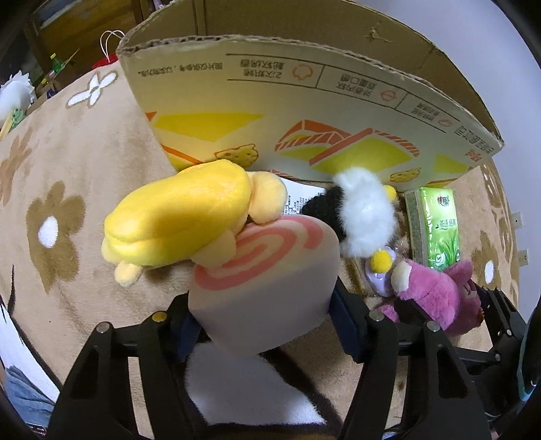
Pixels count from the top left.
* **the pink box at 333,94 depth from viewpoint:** Not in view.
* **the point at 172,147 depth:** 0.111 meters.
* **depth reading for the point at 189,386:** 0.108 meters.
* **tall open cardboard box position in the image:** 304,101
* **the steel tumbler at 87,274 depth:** Steel tumbler not found.
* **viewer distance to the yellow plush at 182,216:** 0.077 meters.
